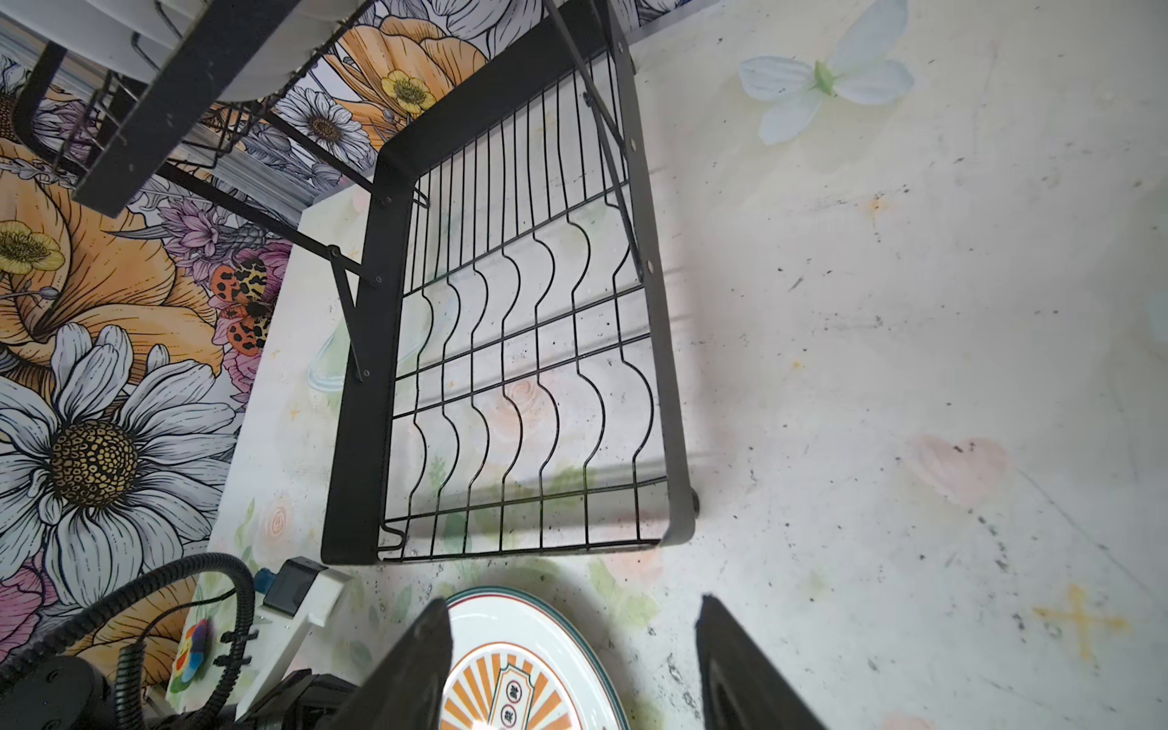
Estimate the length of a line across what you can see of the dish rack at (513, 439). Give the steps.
Physical size ≈ 41.3 cm
Edges: (484, 67), (511, 555)
Size in the image = √((511 − 484)² + (555 − 67)²) = 489 px
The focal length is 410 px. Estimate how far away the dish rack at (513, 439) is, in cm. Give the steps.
Distance = focal length × physical size / size in the image = 410 × 41.3 / 489 = 34.6 cm
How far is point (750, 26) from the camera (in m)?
0.324
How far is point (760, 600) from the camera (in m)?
0.227
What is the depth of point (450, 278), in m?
0.408
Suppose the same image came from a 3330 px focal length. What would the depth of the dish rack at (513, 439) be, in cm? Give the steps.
Distance = focal length × physical size / size in the image = 3330 × 41.3 / 489 = 281.2 cm
